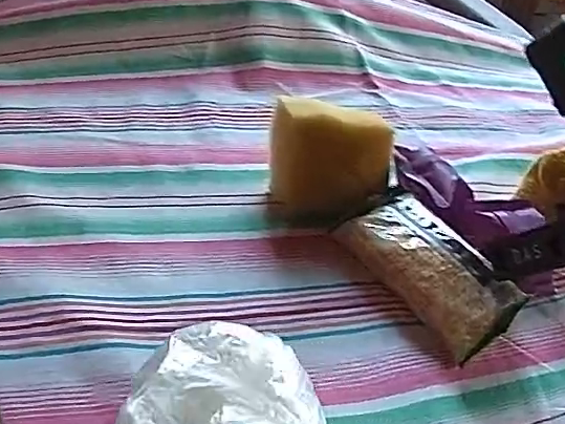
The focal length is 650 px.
The real width of the yellow sponge @ x=333, y=156 is roughly sixty-four millimetres.
The camera is separated from the yellow sponge @ x=333, y=156 by three hundred twenty-nine millimetres.
